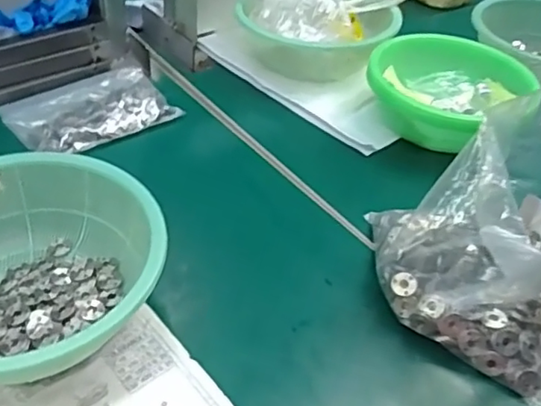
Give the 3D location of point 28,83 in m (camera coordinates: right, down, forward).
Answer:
(-0.255, -0.126, 0.605)

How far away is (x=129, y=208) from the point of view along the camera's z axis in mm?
438

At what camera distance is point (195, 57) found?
2.256ft

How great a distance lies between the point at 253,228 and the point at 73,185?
5.89 inches

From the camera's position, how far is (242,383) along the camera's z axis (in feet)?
1.301

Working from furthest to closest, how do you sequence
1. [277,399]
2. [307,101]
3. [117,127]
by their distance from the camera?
[307,101] > [117,127] > [277,399]

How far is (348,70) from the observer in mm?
658

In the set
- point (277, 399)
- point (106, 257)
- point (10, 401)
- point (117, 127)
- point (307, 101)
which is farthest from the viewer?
point (307, 101)

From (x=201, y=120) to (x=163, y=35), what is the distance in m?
0.168

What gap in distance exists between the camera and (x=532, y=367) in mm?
386

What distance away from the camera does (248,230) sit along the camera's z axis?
49.0 cm

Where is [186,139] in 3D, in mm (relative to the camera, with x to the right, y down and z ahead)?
(-83, -63, 571)

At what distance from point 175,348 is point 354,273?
0.151 metres

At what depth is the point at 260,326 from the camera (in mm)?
426

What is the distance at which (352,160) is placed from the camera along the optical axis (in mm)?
577

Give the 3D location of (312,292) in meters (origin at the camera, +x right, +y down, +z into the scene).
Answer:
(0.031, 0.068, 0.447)

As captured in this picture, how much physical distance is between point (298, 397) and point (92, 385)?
136mm

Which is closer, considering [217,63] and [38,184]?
[38,184]

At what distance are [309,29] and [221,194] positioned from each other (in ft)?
0.733

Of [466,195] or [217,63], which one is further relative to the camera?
[217,63]

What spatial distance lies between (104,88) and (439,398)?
0.434 metres

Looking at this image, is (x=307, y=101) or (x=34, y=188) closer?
(x=34, y=188)

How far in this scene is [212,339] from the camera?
0.412 m
